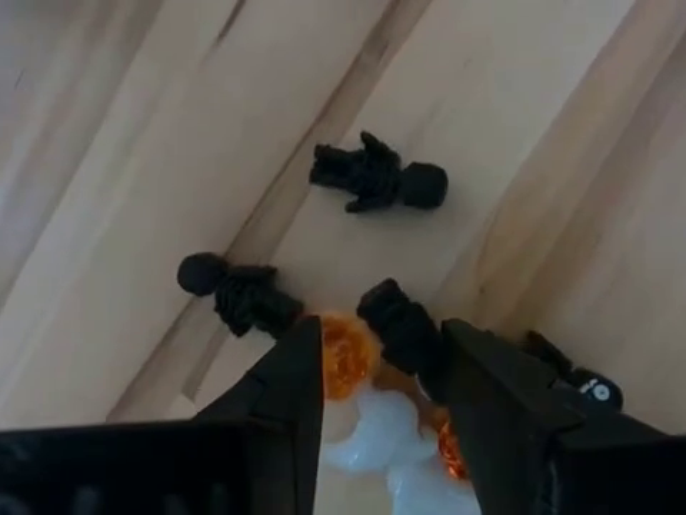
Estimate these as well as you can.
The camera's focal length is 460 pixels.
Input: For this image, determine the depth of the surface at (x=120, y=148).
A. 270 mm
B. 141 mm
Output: B
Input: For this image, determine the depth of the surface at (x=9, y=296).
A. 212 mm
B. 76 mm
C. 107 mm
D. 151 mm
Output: D
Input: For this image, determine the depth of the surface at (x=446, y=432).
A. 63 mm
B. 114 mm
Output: B
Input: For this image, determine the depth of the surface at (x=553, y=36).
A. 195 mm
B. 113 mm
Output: B
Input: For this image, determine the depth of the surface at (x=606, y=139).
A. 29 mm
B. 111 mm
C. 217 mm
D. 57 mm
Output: B
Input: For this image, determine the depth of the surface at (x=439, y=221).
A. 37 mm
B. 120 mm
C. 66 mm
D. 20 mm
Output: B
